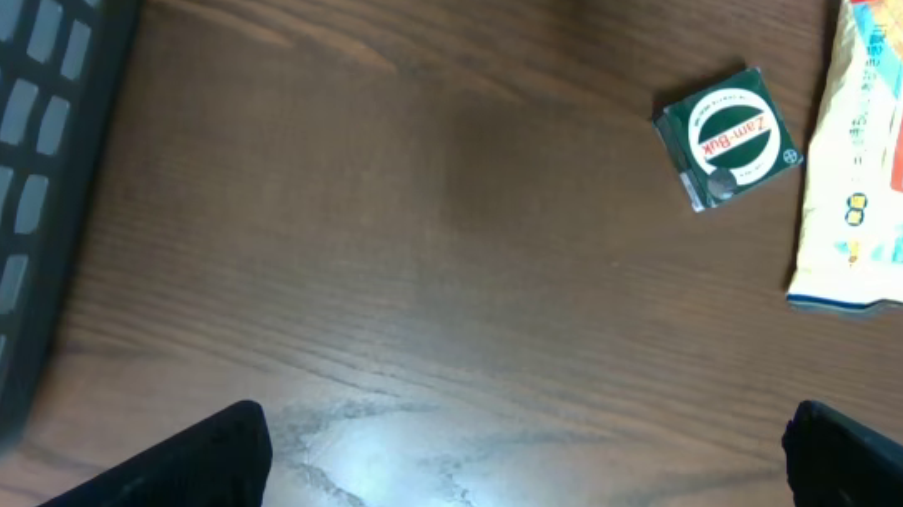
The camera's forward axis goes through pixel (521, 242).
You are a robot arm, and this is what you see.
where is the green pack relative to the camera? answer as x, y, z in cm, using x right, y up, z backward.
(11.6, 5.8, -30.4)

